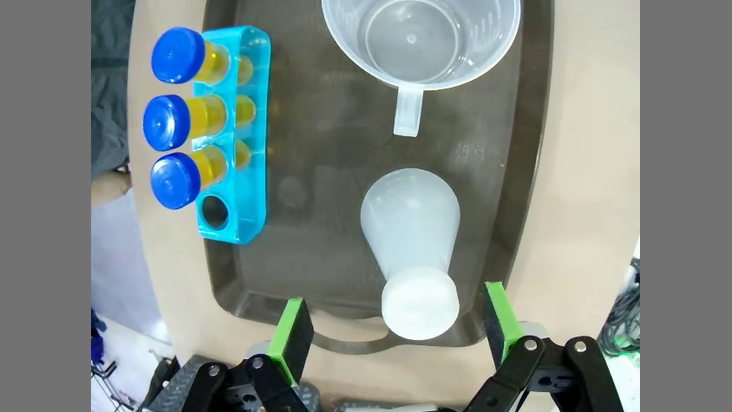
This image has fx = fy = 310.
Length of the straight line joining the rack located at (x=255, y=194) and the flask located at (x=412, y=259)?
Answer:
16cm
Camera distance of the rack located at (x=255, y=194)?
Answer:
26cm
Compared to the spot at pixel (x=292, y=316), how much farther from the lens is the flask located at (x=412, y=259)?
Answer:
3cm
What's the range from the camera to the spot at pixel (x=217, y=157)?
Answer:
20cm
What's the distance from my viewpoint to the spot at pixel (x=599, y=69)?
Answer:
22cm
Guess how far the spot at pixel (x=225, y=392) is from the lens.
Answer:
9cm
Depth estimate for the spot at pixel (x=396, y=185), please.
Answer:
24cm
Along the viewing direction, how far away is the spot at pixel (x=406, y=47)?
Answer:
23cm
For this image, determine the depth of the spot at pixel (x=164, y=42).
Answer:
14cm
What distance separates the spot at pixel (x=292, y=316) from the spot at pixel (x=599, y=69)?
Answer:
32cm
